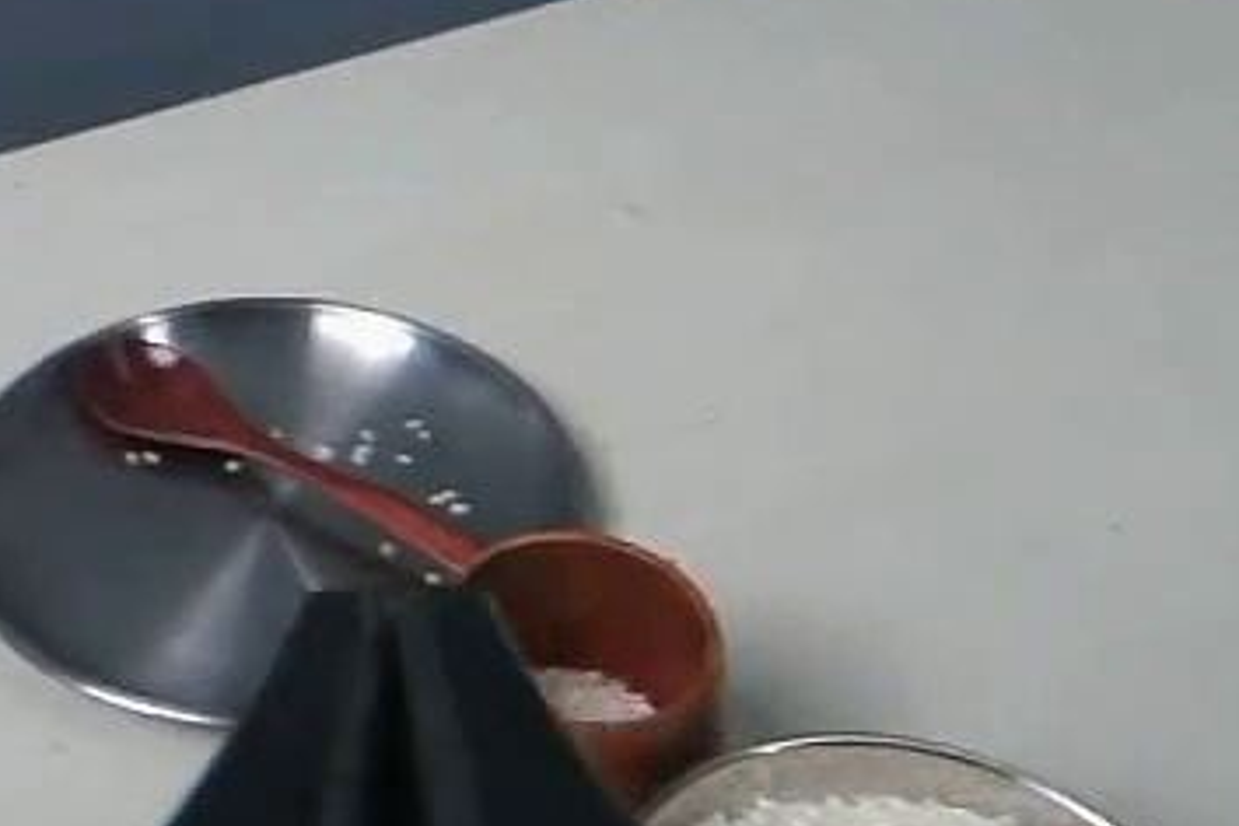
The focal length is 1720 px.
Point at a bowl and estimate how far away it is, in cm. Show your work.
Position in the image: (582, 600)
Edge pixels: (548, 534), (701, 761)
Span in the image = √((701 − 548)² + (761 − 534)²) = 274 px
True span ≈ 6.8 cm
Depth = focal length × true span / span in the image = 1720 × 6.8 / 274 = 42.7 cm
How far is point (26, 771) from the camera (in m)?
0.468
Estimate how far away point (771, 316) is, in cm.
66.1
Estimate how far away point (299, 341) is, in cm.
61.7
